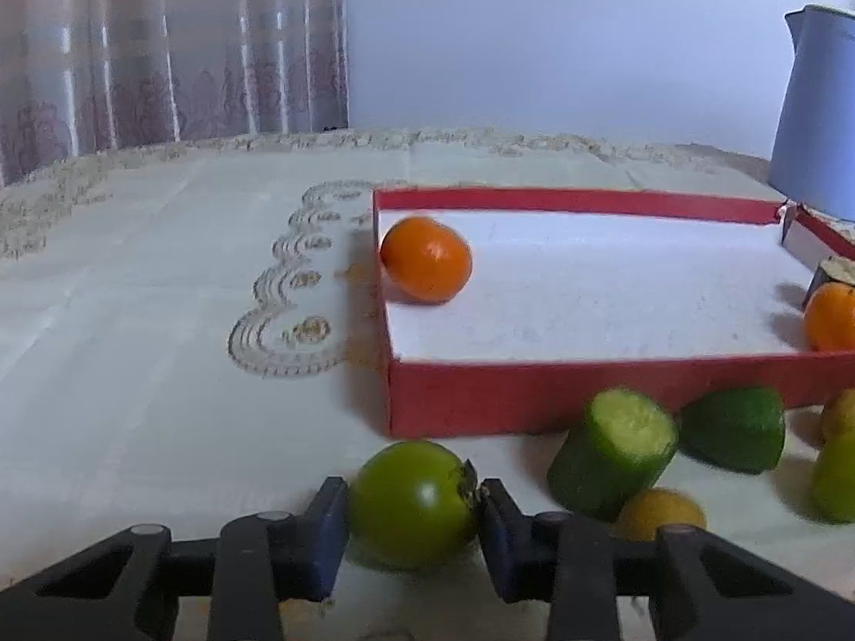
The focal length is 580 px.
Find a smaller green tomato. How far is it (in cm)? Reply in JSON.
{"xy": [853, 476], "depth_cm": 15.3}
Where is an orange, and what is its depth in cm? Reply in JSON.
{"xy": [426, 259], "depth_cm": 26.1}
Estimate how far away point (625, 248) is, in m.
0.352
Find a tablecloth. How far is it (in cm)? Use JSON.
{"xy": [84, 325], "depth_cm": 26.9}
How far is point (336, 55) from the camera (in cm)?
123.5
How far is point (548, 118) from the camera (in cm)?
115.4
